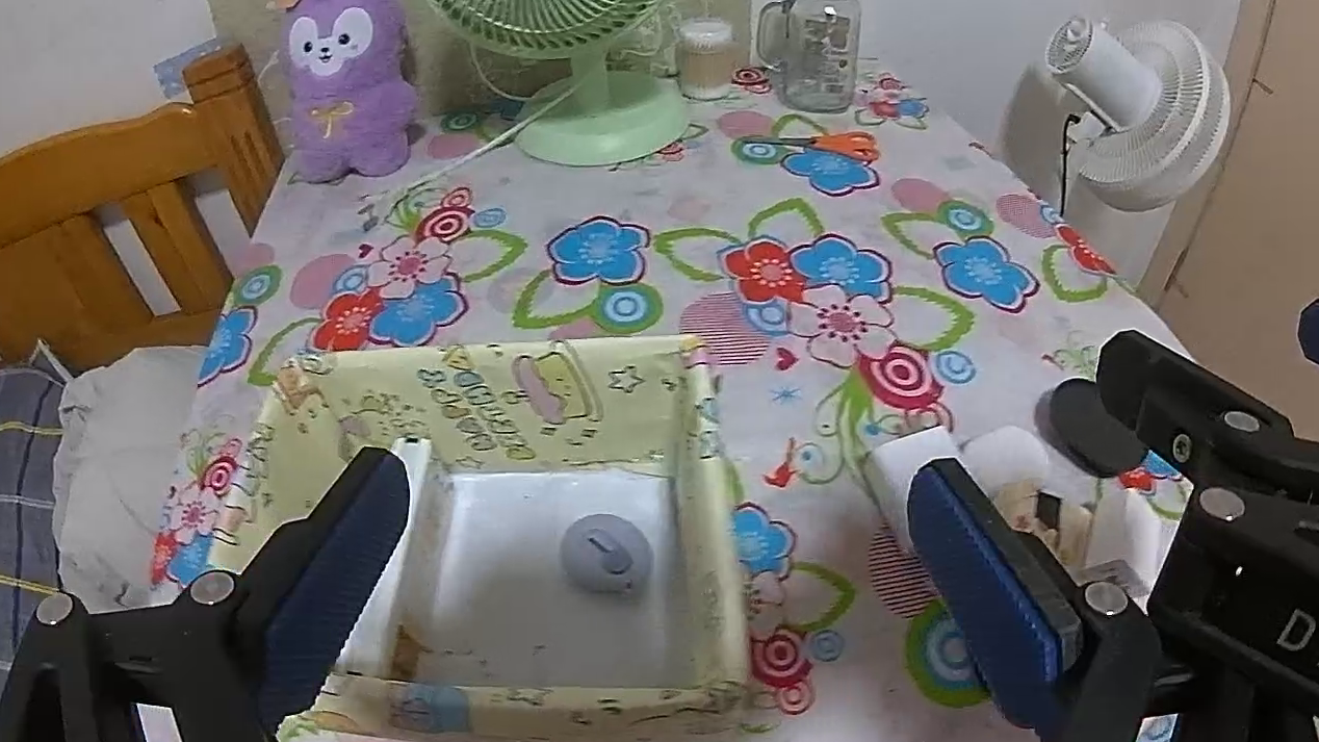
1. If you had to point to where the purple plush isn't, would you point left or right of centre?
right
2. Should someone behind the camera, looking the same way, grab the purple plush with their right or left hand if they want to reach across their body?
right
